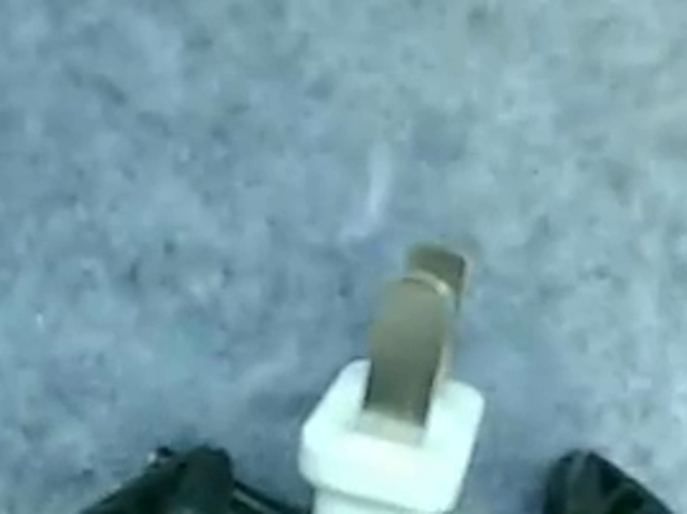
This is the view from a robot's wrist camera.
I want to know how far the small white two-prong plug at pixel (388, 466) is from the camera.
(A) 4.0 in (B) 7.7 in
-> (A) 4.0 in
The spot at pixel (578, 118) and the small white two-prong plug at pixel (388, 466): distance?
(A) 1.5 in (B) 4.4 in (C) 0.9 in (D) 2.6 in
-> (A) 1.5 in
How far off is the spot at pixel (611, 426) from whoever took this picture?
(A) 4.7 in (B) 9.4 in
-> (A) 4.7 in
What depth does the camera see the spot at pixel (352, 31) at?
(A) 4.4 in (B) 2.5 in
-> (A) 4.4 in
For this image, is the spot at pixel (138, 133) less than 8 in away from the camera?
(A) No (B) Yes
-> (B) Yes
what is distance of the spot at pixel (578, 118) to the camera
(A) 9.0 in (B) 2.2 in (C) 18.3 in (D) 4.5 in
-> (D) 4.5 in
distance camera the spot at pixel (558, 52)
(A) 4.4 in (B) 2.6 in (C) 7.3 in (D) 12.2 in
-> (A) 4.4 in
Find the distance between the spot at pixel (164, 115) and the camera.
(A) 4.5 in (B) 9.7 in (C) 21.1 in
-> (A) 4.5 in
